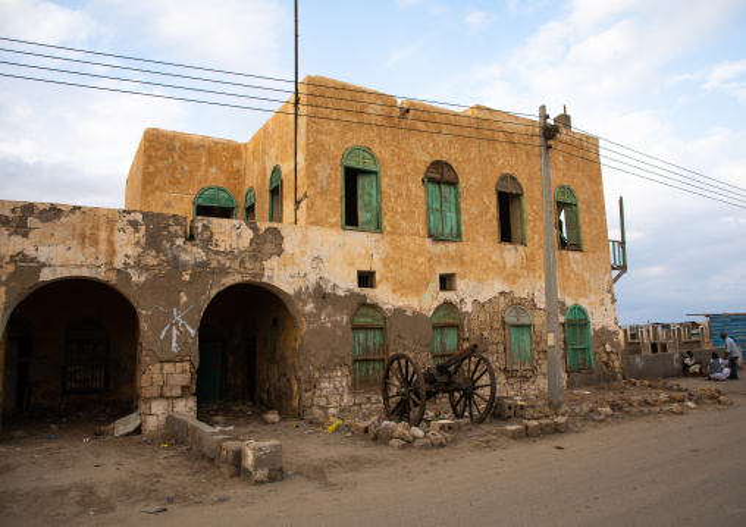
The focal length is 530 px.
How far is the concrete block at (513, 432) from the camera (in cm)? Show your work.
Edge pixels: (502, 432), (526, 431)
Actual size ≈ 37.7 cm
Apparent size = √((526 − 502)² + (432 − 431)²) = 24 px
Distance = focal length × actual size / apparent size = 530 × 37.7 / 24 = 832.5 cm
